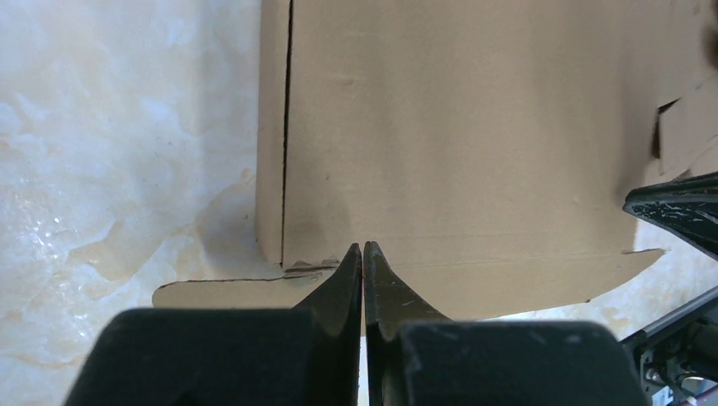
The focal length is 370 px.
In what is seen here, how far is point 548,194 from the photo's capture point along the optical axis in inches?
9.49

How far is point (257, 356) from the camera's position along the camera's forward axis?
31 mm

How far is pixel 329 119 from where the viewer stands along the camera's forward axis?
198 millimetres

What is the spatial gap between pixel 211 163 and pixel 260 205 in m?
0.036

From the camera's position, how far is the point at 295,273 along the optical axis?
21.9 centimetres

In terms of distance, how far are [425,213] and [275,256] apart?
9.2 centimetres

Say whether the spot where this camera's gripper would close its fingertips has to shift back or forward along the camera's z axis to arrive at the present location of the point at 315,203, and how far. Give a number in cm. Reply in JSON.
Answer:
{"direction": "forward", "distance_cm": 5.6}

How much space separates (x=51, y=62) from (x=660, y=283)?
561 millimetres

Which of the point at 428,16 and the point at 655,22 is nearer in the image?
the point at 428,16

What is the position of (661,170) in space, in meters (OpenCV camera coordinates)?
(0.258, -0.028, 0.314)

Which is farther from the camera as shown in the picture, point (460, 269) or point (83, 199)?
point (460, 269)

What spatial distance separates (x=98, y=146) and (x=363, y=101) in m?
0.137

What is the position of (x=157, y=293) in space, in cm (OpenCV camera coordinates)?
(-11.8, 5.2, 20.6)

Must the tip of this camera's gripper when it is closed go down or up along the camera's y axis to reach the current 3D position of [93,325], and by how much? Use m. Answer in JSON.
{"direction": "down", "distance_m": 0.047}

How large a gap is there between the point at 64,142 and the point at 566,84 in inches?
11.65

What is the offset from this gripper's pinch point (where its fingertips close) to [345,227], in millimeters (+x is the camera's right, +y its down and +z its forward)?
(-11, -5, 61)

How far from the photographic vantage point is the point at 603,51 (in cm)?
25.7

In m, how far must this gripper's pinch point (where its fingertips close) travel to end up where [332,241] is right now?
0.066

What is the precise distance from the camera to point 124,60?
180 mm

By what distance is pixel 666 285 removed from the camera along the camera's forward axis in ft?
1.368

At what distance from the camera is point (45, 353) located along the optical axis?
0.621 feet

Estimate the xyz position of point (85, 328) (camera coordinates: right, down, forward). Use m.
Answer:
(-0.150, 0.068, 0.194)

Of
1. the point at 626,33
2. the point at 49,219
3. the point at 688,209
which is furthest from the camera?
the point at 626,33

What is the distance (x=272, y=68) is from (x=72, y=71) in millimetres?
94

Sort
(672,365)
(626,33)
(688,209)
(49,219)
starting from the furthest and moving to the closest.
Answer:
1. (672,365)
2. (626,33)
3. (688,209)
4. (49,219)

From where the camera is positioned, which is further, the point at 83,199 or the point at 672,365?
the point at 672,365

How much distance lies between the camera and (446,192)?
217 mm
